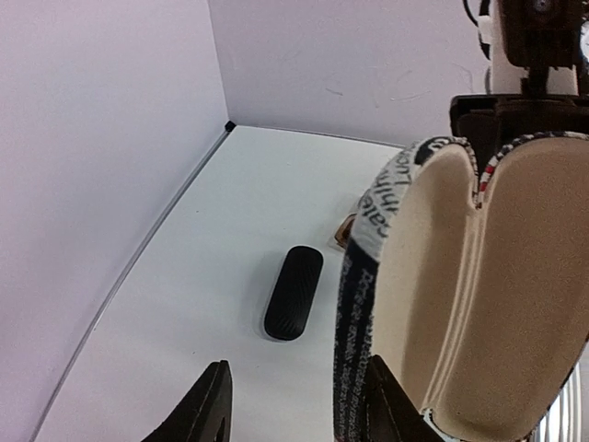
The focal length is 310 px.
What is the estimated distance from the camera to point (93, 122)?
42.4cm

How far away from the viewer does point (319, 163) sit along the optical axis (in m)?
0.709

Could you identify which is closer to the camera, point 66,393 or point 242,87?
point 66,393

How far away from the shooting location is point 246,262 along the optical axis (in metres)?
0.539

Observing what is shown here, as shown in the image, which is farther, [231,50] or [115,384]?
[231,50]

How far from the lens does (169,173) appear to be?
2.154 feet

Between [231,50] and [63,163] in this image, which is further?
[231,50]

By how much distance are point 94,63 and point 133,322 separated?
0.429 m

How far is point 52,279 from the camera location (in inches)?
15.37

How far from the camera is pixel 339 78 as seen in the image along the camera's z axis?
0.693 meters

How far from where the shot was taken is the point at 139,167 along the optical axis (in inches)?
21.88

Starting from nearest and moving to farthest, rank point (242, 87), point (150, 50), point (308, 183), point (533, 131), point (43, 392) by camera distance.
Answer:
point (533, 131) → point (43, 392) → point (150, 50) → point (308, 183) → point (242, 87)

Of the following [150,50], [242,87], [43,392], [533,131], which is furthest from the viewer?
[242,87]

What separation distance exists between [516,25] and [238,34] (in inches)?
28.55

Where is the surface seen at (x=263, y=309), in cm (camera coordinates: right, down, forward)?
(-3.5, 14.7, 47.6)

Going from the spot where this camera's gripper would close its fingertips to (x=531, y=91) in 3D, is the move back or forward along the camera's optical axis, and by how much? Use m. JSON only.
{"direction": "forward", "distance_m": 0.023}

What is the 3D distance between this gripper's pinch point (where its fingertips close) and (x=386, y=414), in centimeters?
4.0

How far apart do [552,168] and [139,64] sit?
0.602 meters

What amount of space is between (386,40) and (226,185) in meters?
0.479

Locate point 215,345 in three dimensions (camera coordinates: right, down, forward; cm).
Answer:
(-10.5, 19.6, 43.7)

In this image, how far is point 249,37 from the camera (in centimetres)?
67.6

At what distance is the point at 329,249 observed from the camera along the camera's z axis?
546 millimetres

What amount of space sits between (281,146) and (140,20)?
44.2cm

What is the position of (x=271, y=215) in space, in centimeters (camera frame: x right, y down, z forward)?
(-2.7, 0.0, 60.9)

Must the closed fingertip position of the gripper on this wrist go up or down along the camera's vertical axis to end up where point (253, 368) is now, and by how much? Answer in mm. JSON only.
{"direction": "down", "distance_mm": 166}

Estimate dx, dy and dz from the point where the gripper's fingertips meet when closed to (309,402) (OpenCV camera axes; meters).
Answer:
(0.033, 0.200, 0.279)

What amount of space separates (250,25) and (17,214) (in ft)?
2.064
